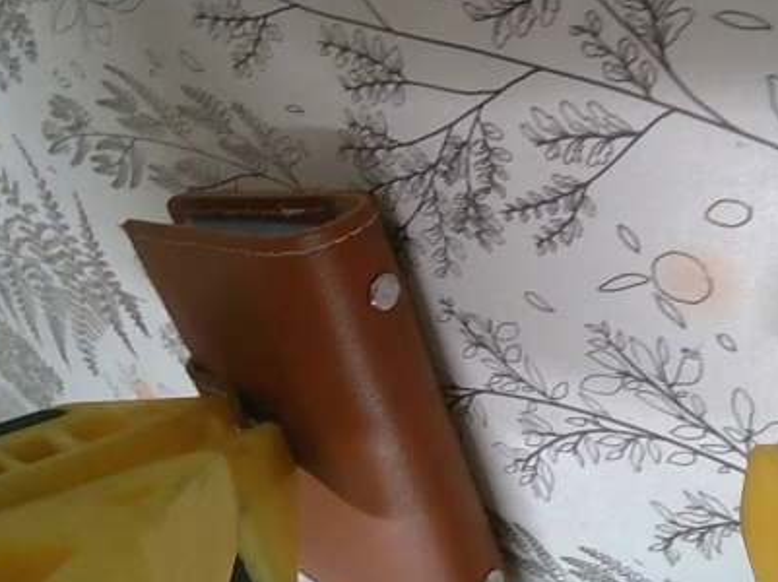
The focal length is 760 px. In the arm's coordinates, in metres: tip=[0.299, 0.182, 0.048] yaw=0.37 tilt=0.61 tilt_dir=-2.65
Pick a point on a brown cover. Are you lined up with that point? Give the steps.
Brown cover: at (278, 323)
Spot straight below the gripper: (623, 321)
Offset right in the picture ≈ -0.058 m
Offset up in the picture ≈ -0.011 m
Picture right, in the arm's axes = (cos(yaw), sin(yaw)) = (cos(0.37), sin(0.37)) = (0.932, 0.362)
Picture up, in the arm's axes = (-sin(yaw), cos(yaw)) = (-0.362, 0.932)
Move = offset right × picture right + offset up × picture up = -0.058 × (0.932, 0.362) + (-0.011) × (-0.362, 0.932) = (-0.050, -0.031) m
Goal = tip + move = (0.299, 0.182) + (-0.050, -0.031) = (0.249, 0.151) m
Length of the move = √((-0.050)² + (-0.031)²) = 0.059 m
Lined up (within 0.02 m)? 0.059 ≥ 0.02, so no
